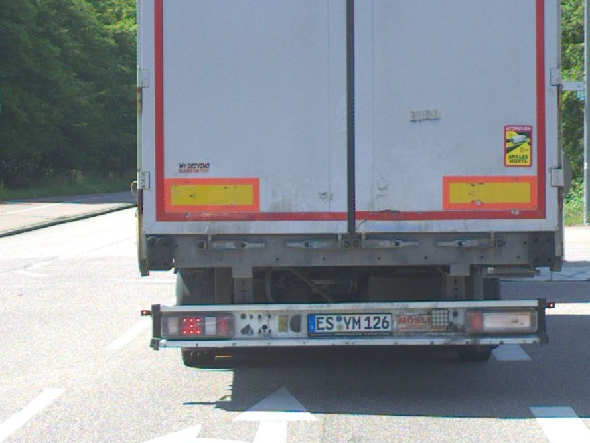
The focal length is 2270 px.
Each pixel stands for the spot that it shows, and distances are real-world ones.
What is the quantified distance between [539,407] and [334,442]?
163 centimetres

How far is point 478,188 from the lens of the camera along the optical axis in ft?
42.9

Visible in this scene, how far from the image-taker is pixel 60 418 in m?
13.2

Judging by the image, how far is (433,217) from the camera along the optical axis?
1308cm

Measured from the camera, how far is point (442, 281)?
14.9 m

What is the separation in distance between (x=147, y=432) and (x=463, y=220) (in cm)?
219

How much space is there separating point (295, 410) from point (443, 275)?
1574 millimetres

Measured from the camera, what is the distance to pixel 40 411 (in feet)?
44.2

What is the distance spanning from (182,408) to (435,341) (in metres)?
1.54

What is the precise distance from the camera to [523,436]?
12632 millimetres

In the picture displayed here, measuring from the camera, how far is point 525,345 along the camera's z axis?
1342 cm

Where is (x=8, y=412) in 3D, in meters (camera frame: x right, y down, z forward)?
(-1.69, 1.12, 13.52)

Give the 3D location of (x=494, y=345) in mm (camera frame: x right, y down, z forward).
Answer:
(1179, 728, 13413)

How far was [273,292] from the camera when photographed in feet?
51.2

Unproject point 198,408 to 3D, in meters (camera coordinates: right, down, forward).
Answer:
(-0.57, 1.10, 13.50)

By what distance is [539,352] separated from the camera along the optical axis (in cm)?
1343
